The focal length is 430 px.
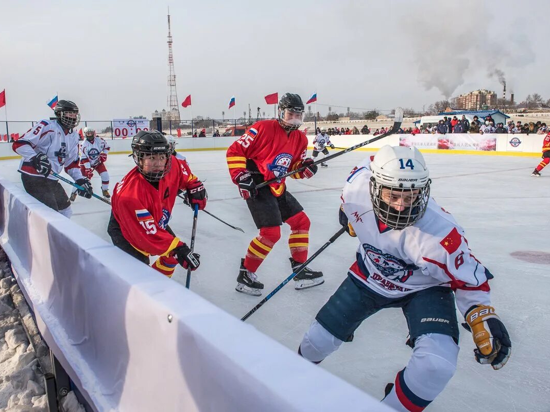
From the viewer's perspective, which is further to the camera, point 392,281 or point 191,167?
point 191,167

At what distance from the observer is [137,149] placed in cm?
218

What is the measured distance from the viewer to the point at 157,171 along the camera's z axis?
2.22 metres

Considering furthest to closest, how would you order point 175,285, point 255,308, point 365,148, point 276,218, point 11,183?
point 365,148 → point 11,183 → point 276,218 → point 255,308 → point 175,285

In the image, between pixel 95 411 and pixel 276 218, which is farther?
pixel 276 218

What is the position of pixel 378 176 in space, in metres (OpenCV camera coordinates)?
(0.38, -0.11, 1.56)

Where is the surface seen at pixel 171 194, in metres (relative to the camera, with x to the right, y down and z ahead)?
(-0.63, -0.07, 2.57)

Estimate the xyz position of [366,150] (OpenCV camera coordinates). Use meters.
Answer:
(3.80, -2.29, 17.83)

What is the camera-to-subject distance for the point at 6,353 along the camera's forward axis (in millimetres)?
2297

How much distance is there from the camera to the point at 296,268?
249 centimetres

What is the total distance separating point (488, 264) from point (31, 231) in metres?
3.38

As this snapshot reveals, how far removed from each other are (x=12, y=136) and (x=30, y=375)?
1835 cm

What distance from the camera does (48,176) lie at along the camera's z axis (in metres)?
4.09

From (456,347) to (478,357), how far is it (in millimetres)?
75

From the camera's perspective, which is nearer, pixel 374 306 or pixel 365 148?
pixel 374 306

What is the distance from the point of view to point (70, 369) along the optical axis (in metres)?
1.70

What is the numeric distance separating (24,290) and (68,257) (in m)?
0.99

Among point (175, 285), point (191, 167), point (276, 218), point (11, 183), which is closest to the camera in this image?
point (175, 285)

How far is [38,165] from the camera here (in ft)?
12.9

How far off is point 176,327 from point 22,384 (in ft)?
4.51

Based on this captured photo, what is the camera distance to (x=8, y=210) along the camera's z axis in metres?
3.29

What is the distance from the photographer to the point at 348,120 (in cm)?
5519

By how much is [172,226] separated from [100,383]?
3.63 meters
